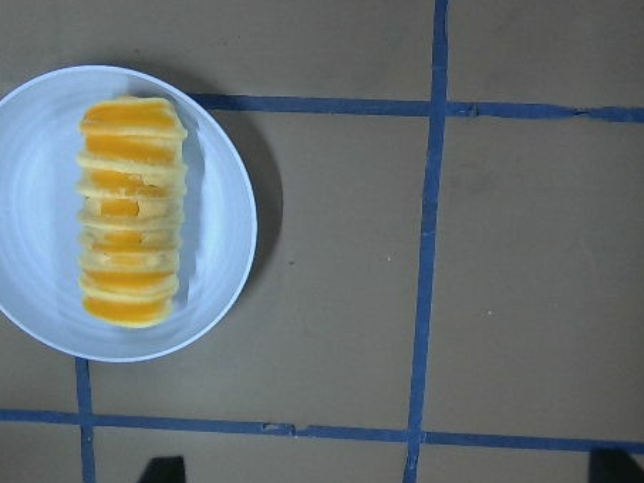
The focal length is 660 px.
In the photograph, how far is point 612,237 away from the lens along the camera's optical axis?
44.2 cm

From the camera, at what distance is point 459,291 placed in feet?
1.504

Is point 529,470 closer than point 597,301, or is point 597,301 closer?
point 597,301

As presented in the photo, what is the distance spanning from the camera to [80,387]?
498 millimetres

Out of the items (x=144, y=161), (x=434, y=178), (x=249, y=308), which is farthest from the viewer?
(x=249, y=308)

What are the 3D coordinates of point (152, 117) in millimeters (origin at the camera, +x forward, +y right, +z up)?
(411, -105, 77)

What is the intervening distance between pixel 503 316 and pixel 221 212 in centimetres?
20.9

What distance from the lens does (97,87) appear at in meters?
0.427

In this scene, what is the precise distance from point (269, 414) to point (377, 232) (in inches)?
6.28

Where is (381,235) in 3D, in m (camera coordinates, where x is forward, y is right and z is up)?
(0.453, 0.041, 0.004)

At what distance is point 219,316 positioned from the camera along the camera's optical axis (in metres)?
0.449

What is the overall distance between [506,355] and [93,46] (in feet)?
1.156

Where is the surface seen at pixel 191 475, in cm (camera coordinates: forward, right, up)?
(50.9, -10.0, -17.8)

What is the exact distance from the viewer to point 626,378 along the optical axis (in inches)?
18.35

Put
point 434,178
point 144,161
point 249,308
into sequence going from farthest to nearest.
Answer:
1. point 249,308
2. point 434,178
3. point 144,161

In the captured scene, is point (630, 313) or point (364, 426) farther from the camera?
point (364, 426)

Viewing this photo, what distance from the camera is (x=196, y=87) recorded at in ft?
1.437

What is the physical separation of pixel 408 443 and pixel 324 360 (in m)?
0.090

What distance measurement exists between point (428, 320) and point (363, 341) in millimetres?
49

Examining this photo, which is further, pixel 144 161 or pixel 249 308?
pixel 249 308

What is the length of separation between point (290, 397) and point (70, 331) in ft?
0.533

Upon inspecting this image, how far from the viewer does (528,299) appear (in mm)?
456

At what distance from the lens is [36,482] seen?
0.520m
